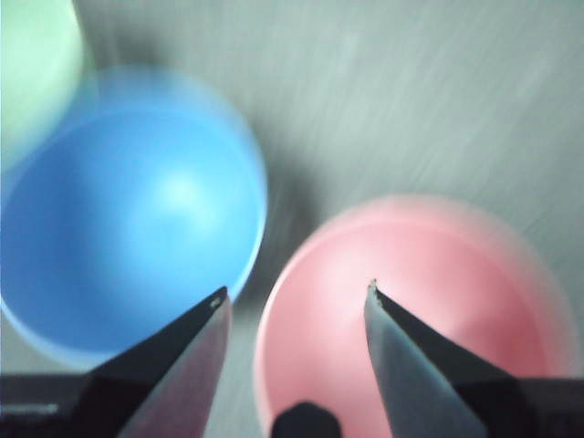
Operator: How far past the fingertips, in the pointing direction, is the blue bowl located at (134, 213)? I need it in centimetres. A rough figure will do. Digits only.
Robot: 14
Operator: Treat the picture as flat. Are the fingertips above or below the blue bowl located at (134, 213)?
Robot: Below
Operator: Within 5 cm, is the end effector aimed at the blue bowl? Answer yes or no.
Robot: No
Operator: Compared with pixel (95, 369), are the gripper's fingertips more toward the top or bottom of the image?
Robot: Top
